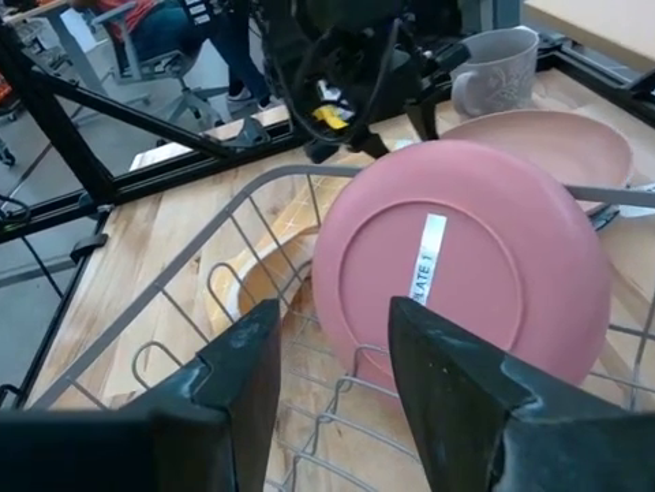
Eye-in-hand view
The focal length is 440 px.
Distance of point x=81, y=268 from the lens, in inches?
It's 24 in away.

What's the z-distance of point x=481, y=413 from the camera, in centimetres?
It's 7 cm away.

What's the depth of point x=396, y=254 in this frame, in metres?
It's about 0.29 m away.

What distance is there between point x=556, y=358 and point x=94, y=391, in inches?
Approximately 16 in.

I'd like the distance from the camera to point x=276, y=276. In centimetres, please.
I'd estimate 45 cm.

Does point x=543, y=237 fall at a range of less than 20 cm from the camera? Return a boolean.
false

